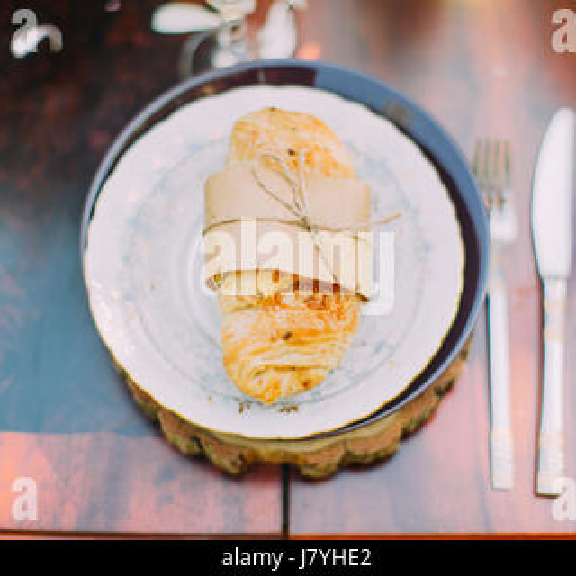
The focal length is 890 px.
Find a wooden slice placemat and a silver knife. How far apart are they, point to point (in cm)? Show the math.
Wooden slice placemat: at (310, 449), depth ~ 47.8 cm
Silver knife: at (553, 285), depth ~ 51.3 cm
Offset across the image ~ 16.6 cm
Depth offset = 51.3 - 47.8 = 3.5 cm
Straight-line distance = sqrt(offset across the image**2 + depth offset**2) = sqrt(16.6**2 + 3.5**2) = 17.0 cm
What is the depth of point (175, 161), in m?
0.518
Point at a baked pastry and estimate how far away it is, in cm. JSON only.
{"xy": [285, 292], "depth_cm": 45.9}
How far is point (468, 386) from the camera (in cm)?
50.4
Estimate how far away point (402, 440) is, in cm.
49.7
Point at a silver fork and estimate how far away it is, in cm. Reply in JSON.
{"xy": [499, 328], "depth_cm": 50.6}
